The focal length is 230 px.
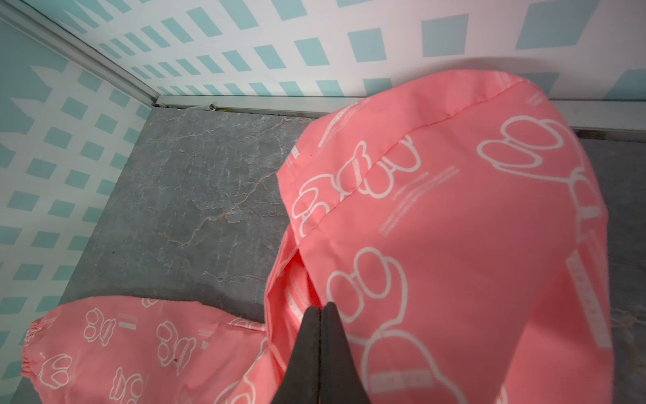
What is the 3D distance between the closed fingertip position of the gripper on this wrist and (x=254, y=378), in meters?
0.110

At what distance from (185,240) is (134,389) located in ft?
0.507

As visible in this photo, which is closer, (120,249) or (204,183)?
(204,183)

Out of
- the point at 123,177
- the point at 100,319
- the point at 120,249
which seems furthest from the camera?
the point at 123,177

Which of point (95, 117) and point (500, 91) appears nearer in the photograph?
point (500, 91)

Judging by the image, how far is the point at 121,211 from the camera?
16.00 inches

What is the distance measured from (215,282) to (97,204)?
1.474 ft

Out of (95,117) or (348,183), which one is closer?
(348,183)

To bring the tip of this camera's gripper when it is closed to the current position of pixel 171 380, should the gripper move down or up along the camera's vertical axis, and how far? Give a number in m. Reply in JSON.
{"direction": "down", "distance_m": 0.112}

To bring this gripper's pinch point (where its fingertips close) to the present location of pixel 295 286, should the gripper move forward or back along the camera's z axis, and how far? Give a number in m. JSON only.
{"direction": "forward", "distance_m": 0.068}

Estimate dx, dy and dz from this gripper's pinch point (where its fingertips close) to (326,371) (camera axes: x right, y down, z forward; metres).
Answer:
(0.002, -0.005, -0.031)

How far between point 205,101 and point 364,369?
46.7 centimetres

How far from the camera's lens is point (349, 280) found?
4.34 inches

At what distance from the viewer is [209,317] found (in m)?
0.222

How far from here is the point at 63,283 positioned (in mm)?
475

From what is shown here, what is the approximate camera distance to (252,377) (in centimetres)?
16.5

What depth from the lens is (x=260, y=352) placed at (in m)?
0.178

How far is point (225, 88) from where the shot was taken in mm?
378

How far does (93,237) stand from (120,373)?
0.277m

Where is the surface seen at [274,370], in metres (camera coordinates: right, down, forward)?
(-0.031, 0.113, 0.160)

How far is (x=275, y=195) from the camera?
0.253 meters

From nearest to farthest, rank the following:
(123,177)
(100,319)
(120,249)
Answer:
(100,319) < (120,249) < (123,177)

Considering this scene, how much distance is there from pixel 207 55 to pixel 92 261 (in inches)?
15.36

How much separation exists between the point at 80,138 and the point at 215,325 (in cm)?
50.3

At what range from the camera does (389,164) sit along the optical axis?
5.42 inches

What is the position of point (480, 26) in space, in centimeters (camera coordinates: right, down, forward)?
(11.2, -11.1, 15.6)

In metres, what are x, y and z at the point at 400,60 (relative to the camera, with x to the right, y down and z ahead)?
(0.074, -0.116, 0.203)
